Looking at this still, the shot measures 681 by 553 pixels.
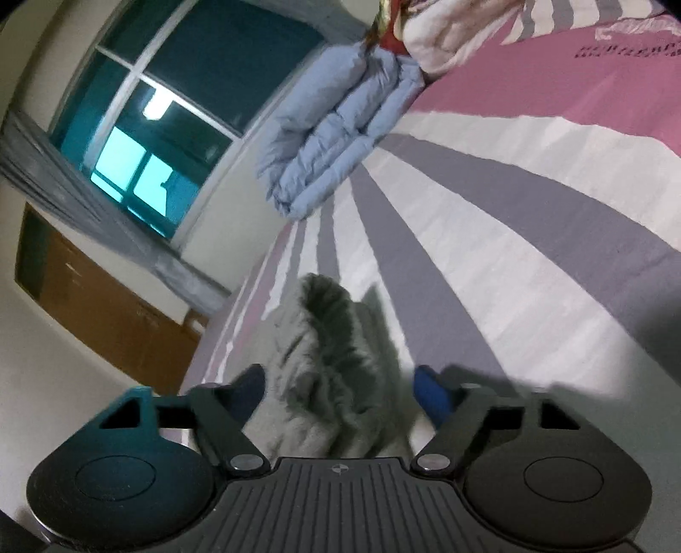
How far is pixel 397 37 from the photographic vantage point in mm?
580

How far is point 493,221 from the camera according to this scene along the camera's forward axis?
0.205m

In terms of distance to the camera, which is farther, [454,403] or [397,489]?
[454,403]

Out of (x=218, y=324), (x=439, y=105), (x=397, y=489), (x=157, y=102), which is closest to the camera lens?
(x=397, y=489)

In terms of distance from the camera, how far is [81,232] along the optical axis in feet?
5.000

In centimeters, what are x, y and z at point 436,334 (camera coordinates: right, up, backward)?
(6.0, -2.8, -19.3)

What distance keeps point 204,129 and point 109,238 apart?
34.38 inches

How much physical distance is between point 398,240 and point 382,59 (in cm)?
62.9

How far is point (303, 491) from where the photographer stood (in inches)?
1.90

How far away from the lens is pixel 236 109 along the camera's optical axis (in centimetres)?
148.7

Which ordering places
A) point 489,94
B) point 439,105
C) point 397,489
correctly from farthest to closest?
point 439,105
point 489,94
point 397,489

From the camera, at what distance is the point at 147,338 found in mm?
1967

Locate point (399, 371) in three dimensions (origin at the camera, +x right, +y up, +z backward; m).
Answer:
(0.036, -0.052, -0.196)

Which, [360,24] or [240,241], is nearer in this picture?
[360,24]

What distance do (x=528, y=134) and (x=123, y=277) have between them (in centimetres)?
225.4

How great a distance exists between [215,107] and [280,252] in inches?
47.02

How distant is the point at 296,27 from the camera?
1288 mm

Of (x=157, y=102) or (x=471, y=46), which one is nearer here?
(x=471, y=46)

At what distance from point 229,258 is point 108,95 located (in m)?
1.401

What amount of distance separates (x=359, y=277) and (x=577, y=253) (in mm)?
235

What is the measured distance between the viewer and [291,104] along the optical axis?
27.47 inches

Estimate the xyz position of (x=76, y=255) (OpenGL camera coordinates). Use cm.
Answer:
(-186.1, 24.5, -164.4)

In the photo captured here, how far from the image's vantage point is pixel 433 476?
53mm
